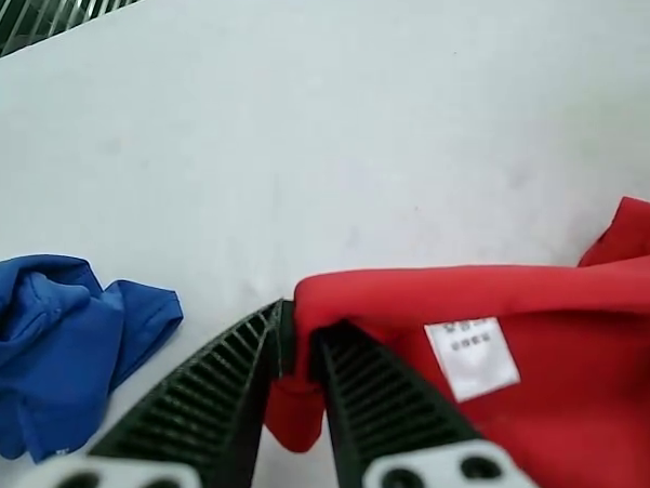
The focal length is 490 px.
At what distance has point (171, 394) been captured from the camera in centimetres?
9.6

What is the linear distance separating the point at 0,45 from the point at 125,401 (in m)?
0.695

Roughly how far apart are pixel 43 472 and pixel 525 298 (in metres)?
0.116

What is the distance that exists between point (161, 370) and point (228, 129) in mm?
144

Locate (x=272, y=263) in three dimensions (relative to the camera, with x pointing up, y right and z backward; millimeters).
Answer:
(-9, -26, -237)

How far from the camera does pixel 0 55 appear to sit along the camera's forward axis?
0.687 meters

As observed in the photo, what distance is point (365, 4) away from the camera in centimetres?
30.6

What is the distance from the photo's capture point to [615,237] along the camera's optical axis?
169mm

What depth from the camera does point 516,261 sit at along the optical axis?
198mm

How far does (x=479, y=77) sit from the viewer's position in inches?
9.78

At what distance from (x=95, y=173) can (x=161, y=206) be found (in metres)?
0.068

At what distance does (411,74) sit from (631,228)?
0.143 meters

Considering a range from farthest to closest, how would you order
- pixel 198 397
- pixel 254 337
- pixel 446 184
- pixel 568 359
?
pixel 446 184 → pixel 568 359 → pixel 254 337 → pixel 198 397

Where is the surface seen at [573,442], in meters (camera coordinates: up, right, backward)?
(-0.060, 0.075, -0.149)

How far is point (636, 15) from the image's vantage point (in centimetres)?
23.5

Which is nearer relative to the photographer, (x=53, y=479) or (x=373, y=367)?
(x=53, y=479)

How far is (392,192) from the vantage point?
23.3 cm

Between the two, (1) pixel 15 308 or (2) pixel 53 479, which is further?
(1) pixel 15 308

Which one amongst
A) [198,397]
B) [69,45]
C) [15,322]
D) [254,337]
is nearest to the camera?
[198,397]

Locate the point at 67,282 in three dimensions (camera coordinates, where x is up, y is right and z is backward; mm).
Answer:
(-19, -126, -240)

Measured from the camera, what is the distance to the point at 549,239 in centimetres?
19.8

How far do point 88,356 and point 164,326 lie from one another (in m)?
0.034

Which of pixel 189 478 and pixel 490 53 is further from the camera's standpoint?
pixel 490 53
